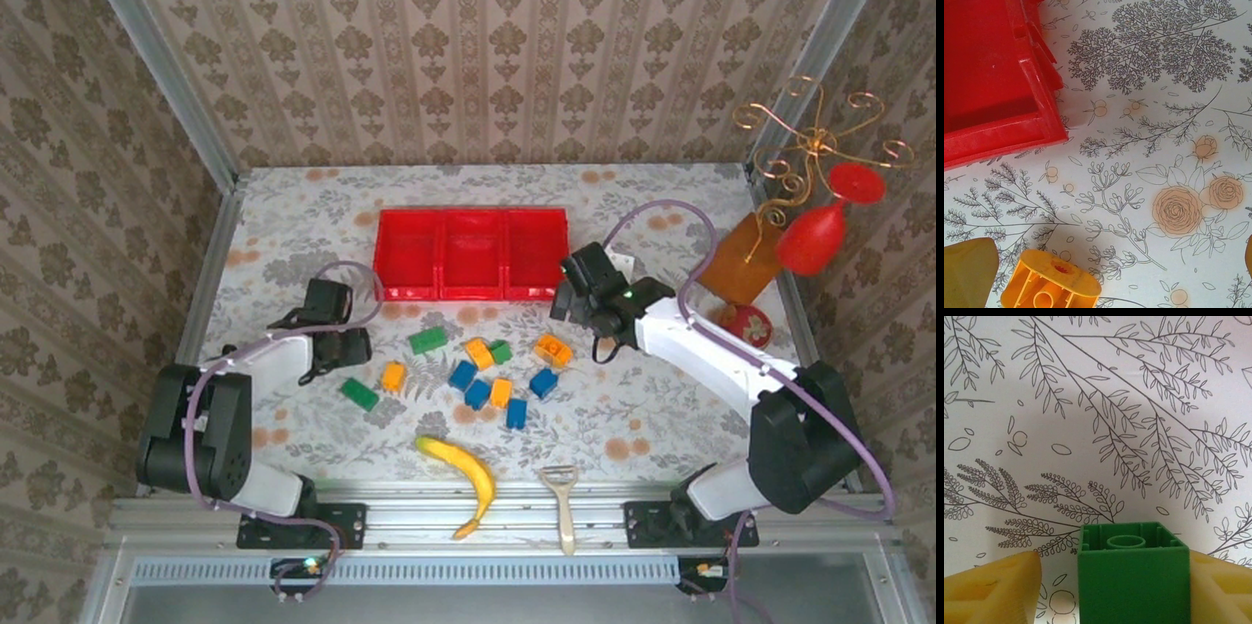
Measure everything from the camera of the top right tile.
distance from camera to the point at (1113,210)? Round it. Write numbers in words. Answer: Twenty centimetres.
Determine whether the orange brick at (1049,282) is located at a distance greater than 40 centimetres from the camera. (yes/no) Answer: No.
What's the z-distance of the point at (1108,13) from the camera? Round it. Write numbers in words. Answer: Twenty-three centimetres.
